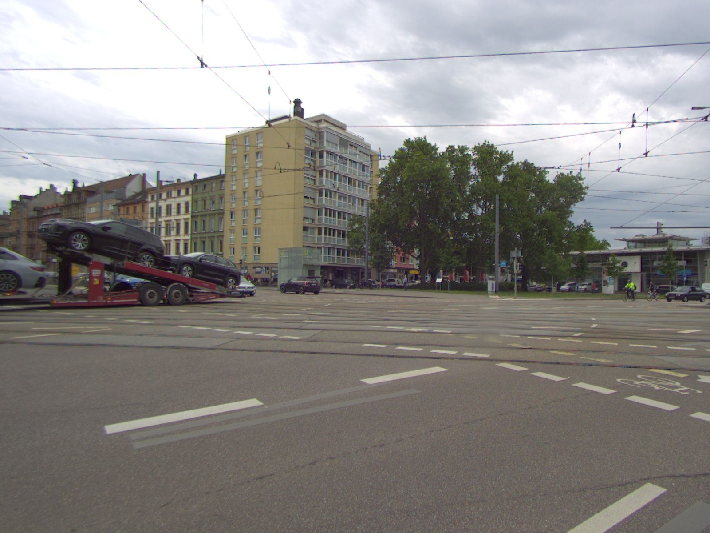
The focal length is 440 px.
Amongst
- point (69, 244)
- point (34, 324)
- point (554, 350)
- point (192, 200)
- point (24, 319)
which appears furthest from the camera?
point (192, 200)

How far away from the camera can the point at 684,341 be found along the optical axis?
914 cm

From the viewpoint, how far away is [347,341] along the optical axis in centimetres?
868

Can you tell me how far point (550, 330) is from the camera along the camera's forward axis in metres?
11.0

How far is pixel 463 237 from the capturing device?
6369cm

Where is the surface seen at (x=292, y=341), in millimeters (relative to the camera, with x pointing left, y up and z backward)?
(1201, -1390, -8458)

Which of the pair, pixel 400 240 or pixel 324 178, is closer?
pixel 324 178

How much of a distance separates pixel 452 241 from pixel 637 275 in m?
41.0

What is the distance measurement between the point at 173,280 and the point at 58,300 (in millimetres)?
4574

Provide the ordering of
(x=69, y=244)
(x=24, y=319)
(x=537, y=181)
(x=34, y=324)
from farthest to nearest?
(x=537, y=181) > (x=69, y=244) > (x=24, y=319) > (x=34, y=324)

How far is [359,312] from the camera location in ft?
52.1

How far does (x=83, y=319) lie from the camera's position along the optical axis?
1219 cm

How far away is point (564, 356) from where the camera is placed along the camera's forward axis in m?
7.32

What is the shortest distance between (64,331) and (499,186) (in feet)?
175

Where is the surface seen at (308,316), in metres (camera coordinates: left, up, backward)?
(1.48, -1.52, -14.06)

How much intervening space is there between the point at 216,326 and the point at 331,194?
187 feet

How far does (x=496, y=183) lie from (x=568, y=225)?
43.4ft

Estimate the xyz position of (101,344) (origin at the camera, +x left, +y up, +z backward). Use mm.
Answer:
(4527, -1333, -8064)

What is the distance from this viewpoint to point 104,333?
9258mm

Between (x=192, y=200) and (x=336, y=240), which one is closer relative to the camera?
(x=336, y=240)

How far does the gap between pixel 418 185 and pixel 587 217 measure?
2750 centimetres

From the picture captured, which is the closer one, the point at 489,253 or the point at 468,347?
the point at 468,347

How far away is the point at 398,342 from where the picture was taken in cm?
868
